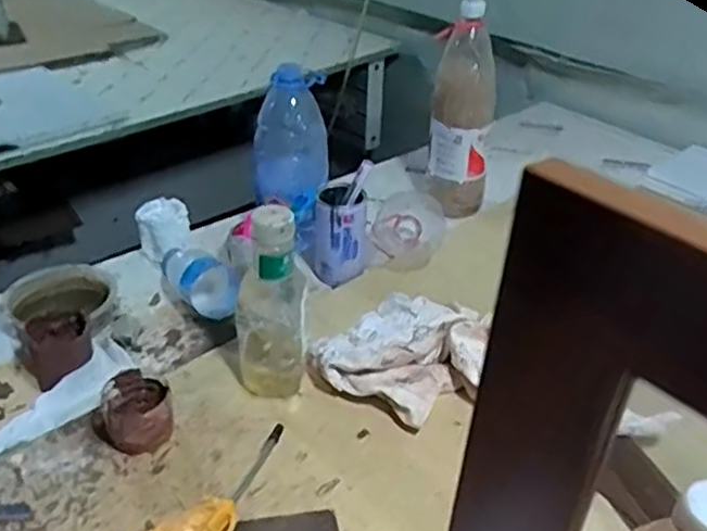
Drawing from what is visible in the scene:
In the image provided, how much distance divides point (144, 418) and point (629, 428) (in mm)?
445

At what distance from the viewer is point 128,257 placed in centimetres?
99.6

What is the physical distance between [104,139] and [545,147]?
79.0 cm

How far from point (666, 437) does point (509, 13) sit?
1.139m

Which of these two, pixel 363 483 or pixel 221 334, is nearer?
pixel 363 483

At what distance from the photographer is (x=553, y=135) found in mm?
1364

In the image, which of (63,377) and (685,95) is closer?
(63,377)

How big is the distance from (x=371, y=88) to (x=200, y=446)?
1252 mm

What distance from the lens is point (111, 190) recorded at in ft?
5.490

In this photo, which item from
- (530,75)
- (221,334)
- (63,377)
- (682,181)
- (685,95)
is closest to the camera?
(63,377)

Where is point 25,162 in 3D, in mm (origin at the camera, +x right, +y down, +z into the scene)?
(-554, -174, 1222)

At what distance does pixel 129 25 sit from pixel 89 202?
1.538ft

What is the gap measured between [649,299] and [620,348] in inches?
1.55

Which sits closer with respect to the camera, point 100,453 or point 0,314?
point 100,453

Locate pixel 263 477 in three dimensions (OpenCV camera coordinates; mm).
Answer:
(-82, 193, 664)

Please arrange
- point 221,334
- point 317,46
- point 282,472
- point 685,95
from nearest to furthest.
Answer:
point 282,472 < point 221,334 < point 685,95 < point 317,46

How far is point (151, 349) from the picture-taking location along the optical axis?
33.12 inches

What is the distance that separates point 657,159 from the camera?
127.2cm

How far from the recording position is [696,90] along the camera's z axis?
1383 millimetres

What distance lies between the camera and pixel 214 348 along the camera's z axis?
32.30 inches

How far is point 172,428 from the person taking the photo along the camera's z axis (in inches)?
27.66

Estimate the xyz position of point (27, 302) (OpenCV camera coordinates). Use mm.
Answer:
(-391, 44, 867)

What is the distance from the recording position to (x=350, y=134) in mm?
1820
